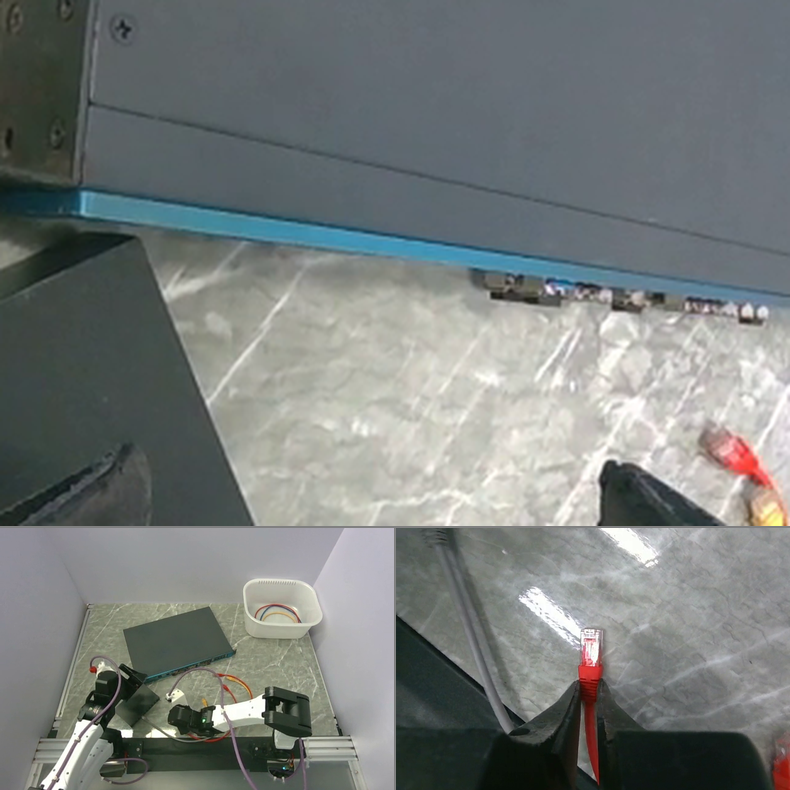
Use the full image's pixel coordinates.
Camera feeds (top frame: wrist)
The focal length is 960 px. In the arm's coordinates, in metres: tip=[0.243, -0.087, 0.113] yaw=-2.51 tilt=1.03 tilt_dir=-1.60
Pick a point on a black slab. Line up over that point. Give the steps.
Black slab: at (1, 434)
Going straight down, the gripper lands at: (122, 409)
Gap right in the image ≈ -0.025 m
Gap up in the image ≈ -0.003 m
Image right, in the arm's axes = (cos(yaw), sin(yaw)) = (cos(-2.51), sin(-2.51)) = (-0.807, -0.590)
Image up, in the arm's axes = (-sin(yaw), cos(yaw)) = (0.590, -0.807)
Move = gap right × image right + gap up × image up = -0.025 × (-0.807, -0.590) + (-0.003) × (0.590, -0.807) = (0.018, 0.017) m
Goal = tip + move = (0.243, -0.087) + (0.018, 0.017) = (0.261, -0.070) m
Distance to move = √(0.018² + 0.017²) = 0.025 m
Lined up to begin with (within 0.02 m)? 0.025 ≥ 0.02, so no
